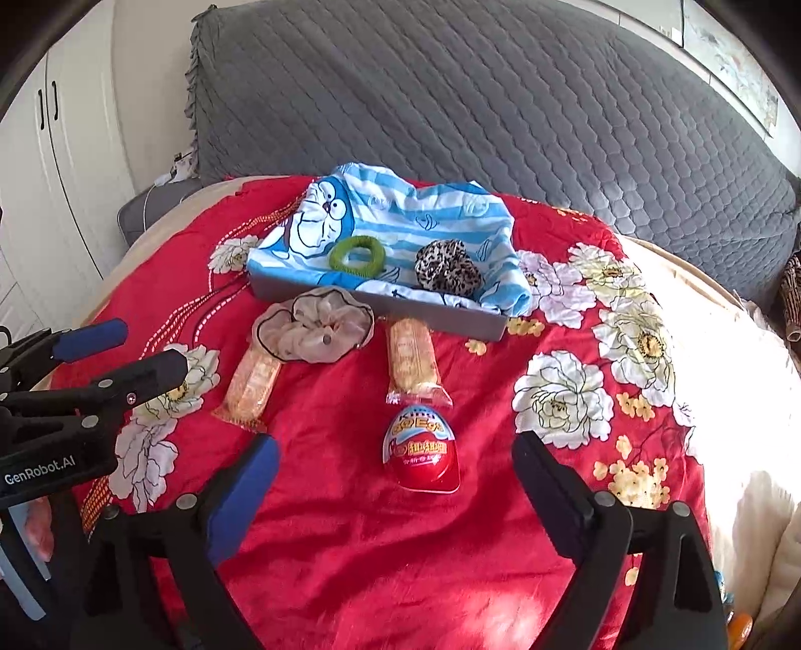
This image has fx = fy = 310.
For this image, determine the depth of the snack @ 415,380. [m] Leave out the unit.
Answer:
0.250
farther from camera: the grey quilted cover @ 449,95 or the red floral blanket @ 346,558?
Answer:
grey quilted cover
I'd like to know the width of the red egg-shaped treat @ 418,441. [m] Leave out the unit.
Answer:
0.051
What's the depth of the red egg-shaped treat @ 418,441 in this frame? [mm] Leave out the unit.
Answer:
200
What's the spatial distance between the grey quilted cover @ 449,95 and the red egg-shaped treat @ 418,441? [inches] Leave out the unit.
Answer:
26.7
